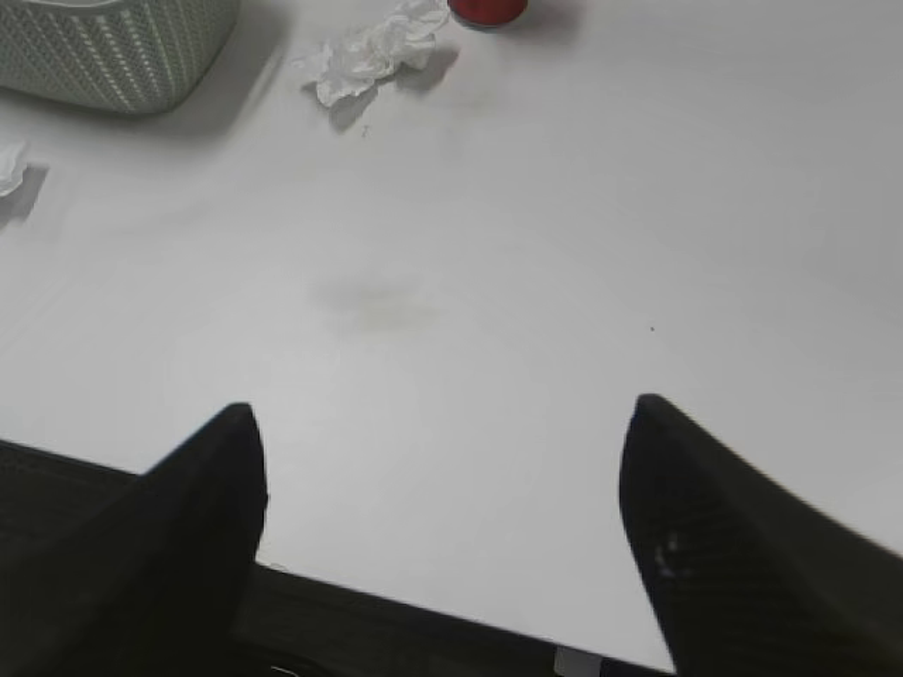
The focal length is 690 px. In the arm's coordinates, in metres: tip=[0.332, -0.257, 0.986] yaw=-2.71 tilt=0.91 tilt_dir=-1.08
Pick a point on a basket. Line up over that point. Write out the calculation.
Basket: at (114, 48)
Going straight down, the gripper lands at: (476, 585)
Error right in the picture ≈ -0.171 m
Error up in the picture ≈ 0.248 m
Picture right, in the arm's axes = (cos(yaw), sin(yaw)) = (cos(-2.71), sin(-2.71)) = (-0.908, -0.418)
Picture up, in the arm's axes = (-sin(yaw), cos(yaw)) = (0.418, -0.908)
Move = error right * picture right + error up * picture up = -0.171 * (-0.908, -0.418) + 0.248 * (0.418, -0.908) = (0.259, -0.154) m
Target = tip + move = (0.332, -0.257) + (0.259, -0.154) = (0.591, -0.411) m
Length of the move = sqrt(0.259^2 + (-0.154)^2) = 0.301 m
Lined up already (within 0.02 m)? 0.301 >= 0.02, so no
